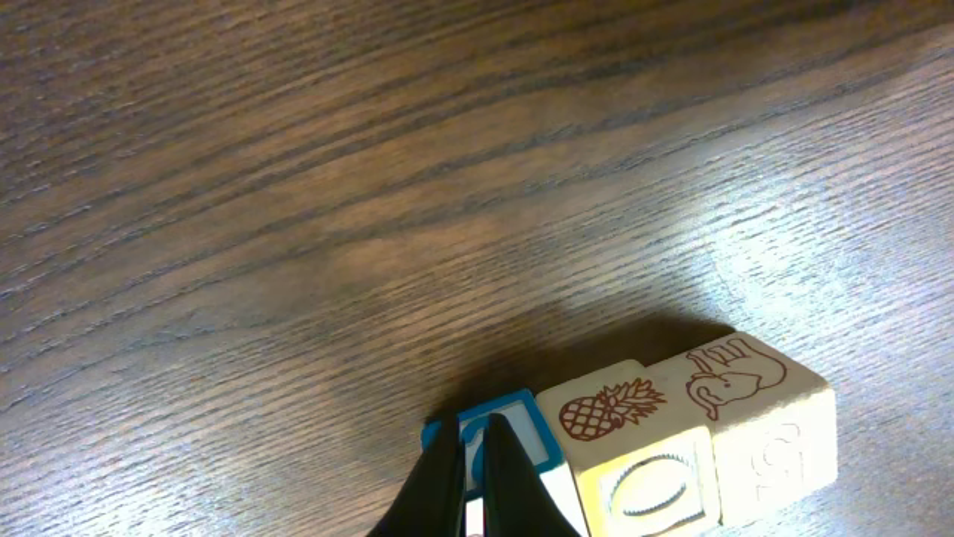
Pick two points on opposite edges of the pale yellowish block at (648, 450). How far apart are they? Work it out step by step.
Actual size: about 3.0 cm
Opposite edges: (577, 480), (705, 427)
Apparent size = sqrt((705 - 577)^2 + (480 - 427)^2) = 139 px
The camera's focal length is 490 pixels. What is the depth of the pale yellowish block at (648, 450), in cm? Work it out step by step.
Distance = focal length * actual size / apparent size = 490 * 3.0 / 139 = 10.6 cm
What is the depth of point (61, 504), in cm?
11.1
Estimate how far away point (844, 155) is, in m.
0.12
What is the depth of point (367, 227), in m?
0.11
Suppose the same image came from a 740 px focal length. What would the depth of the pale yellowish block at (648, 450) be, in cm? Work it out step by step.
Distance = focal length * actual size / apparent size = 740 * 3.0 / 139 = 16.0 cm
